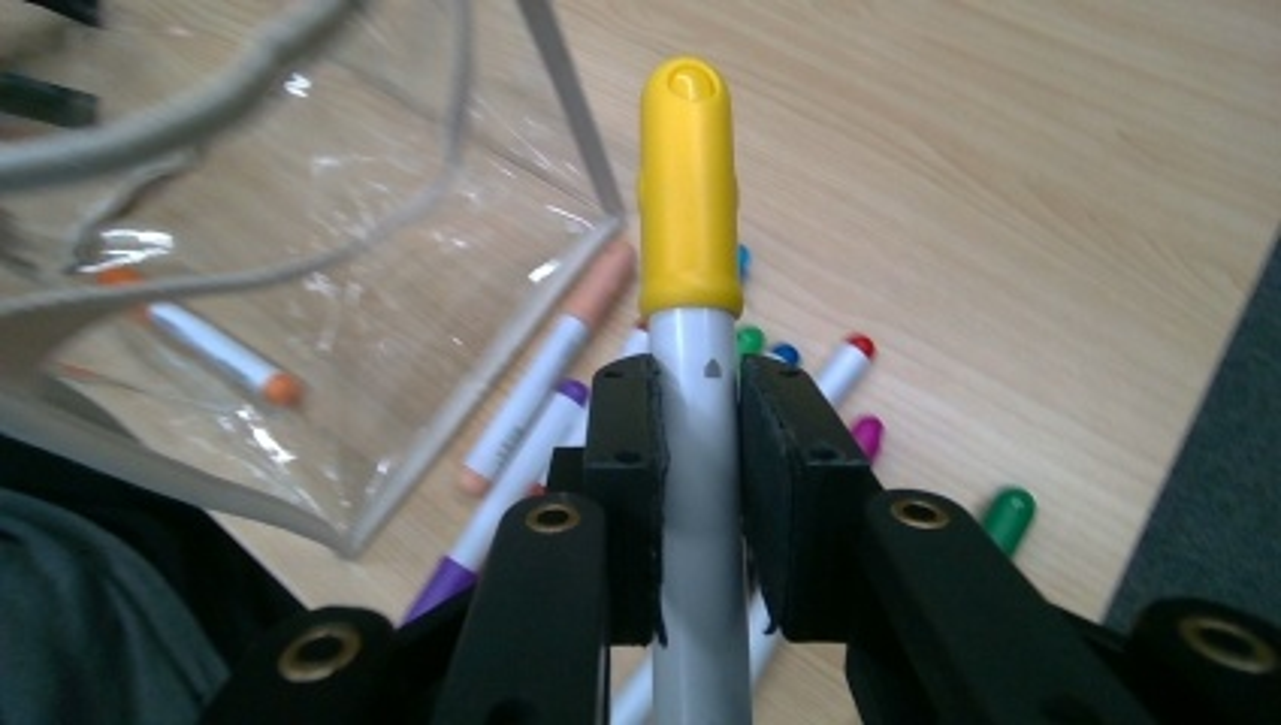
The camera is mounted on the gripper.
Would a hand coming straight in from the left edge of the frame pass the yellow-capped marker at (687, 188)'s horizontal position before reaching the orange marker at (252, 370)'s? -> no
Shifting the orange marker at (252, 370) which way, right or left in the camera view, would widen the horizontal gap between it and the yellow-capped marker at (687, 188)? -> left
Measuring x from the photo's centre, increasing to the left, is the green marker at (1007, 521)'s horizontal error negative or positive? -> negative
Suppose the image is a map with north at the top. Is the green marker at (1007, 521) north of the yellow-capped marker at (687, 188)? -> no
